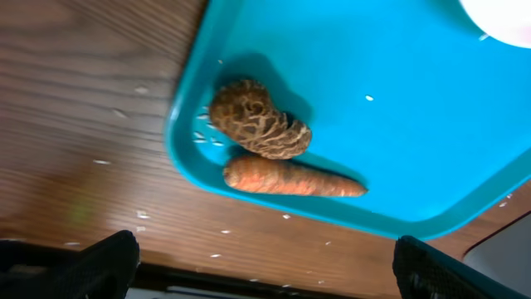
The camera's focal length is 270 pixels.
> how far sideways is the teal tray at (430,142) from the tool tip
Answer in centimeters.
13.2 to the right
> If the gripper moves 25 cm in the direction it points, is it still short of the teal tray at (430,142), or not?
no
> Suppose you drive the end effector forward by 4 cm. Would you still come up short of the carrot at (257,174)?
yes
> Verify: TCP axis passes within 0.9 cm of the carrot at (257,174).
no
